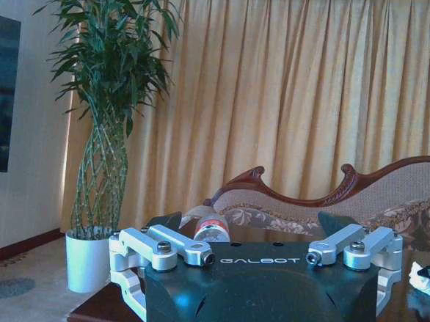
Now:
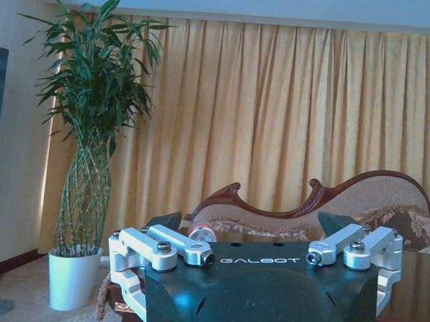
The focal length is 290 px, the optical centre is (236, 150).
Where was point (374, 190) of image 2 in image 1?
[417, 178]
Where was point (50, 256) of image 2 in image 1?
[67, 238]
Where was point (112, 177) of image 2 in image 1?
[129, 158]
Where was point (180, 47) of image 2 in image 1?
[201, 19]
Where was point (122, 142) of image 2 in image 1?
[141, 122]
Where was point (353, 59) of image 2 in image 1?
[395, 29]
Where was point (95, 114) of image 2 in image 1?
[109, 90]
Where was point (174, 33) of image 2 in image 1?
[195, 4]
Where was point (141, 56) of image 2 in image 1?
[159, 29]
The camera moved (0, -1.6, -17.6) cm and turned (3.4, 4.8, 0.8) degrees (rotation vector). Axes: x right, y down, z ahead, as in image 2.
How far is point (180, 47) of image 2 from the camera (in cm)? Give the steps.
In image 1: (201, 19)
Lens distortion: small
Corrected for the turn = (201, 19) rotated by (-3.4, -4.8, -0.8) degrees = (176, 38)
Disparity in y = 38 - 47 = -9 px, too small to triangulate
Depth by eye ≈ 268.5 cm
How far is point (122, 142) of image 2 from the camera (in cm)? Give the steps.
In image 1: (141, 122)
Lens distortion: small
Corrected for the turn = (141, 122) rotated by (-3.4, -4.8, -0.8) degrees = (113, 140)
Disparity in x = 113 - 122 = -9 px, too small to triangulate
Depth by eye ≈ 262.7 cm
